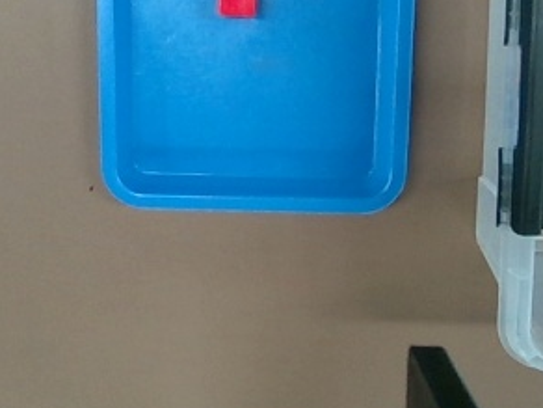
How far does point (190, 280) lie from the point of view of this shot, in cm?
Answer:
approx. 68.8 cm
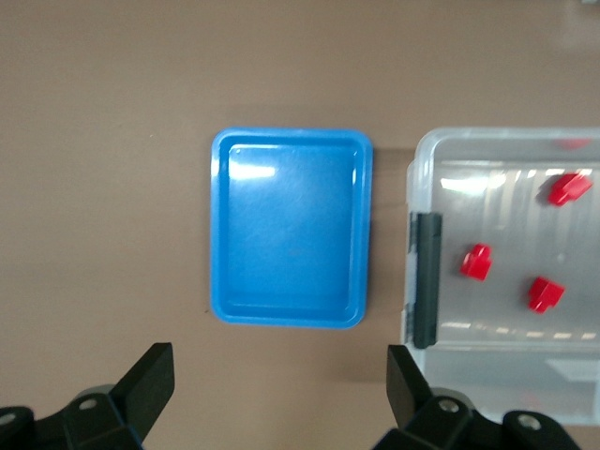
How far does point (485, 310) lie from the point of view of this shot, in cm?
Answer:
approx. 63.7 cm
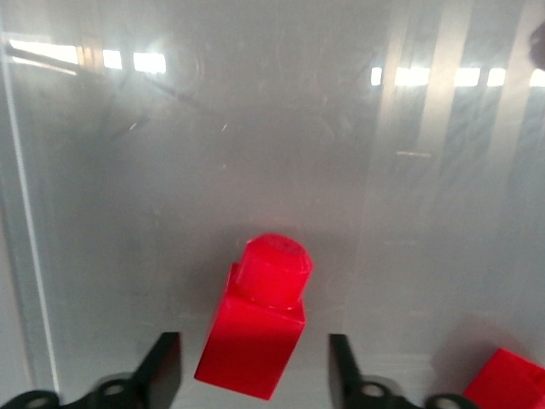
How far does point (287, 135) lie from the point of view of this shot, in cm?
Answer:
approx. 15.7 cm
